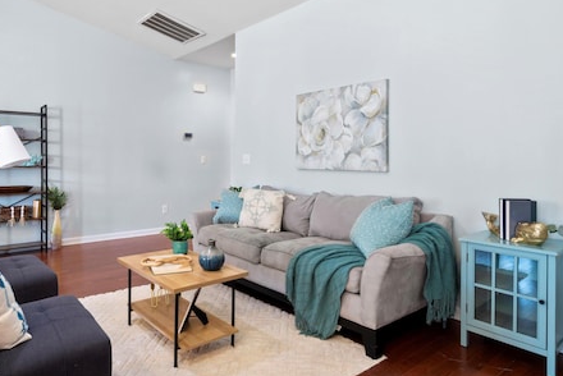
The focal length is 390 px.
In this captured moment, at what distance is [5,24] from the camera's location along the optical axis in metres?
4.36

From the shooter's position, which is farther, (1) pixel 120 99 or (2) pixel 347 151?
(1) pixel 120 99

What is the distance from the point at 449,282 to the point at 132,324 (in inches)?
86.6

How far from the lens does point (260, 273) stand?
3.15m

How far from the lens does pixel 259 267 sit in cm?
317

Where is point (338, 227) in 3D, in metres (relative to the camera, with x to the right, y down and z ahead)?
(0.45, 0.31, 3.35)

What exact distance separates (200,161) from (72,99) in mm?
2194

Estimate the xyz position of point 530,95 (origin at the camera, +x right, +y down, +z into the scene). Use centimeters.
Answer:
(158, -60, 268)

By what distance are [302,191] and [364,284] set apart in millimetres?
1805

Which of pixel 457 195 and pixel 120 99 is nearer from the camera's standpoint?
pixel 457 195

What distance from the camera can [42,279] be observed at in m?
2.30

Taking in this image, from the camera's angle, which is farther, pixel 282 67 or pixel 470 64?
pixel 282 67

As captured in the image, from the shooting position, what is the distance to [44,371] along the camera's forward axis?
141 centimetres

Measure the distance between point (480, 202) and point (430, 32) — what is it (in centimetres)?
134

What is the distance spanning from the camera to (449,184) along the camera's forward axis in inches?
122

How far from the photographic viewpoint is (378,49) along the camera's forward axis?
3.46 m

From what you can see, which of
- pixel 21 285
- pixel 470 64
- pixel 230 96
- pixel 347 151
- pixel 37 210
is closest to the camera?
pixel 21 285

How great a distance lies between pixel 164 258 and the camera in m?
2.60

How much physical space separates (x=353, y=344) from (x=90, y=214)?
4080 mm

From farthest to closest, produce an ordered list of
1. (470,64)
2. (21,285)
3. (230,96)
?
1. (230,96)
2. (470,64)
3. (21,285)

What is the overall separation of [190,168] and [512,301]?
4824 millimetres

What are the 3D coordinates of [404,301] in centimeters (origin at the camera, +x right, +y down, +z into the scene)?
(76, 70, 263)

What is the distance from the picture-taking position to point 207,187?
6569 millimetres
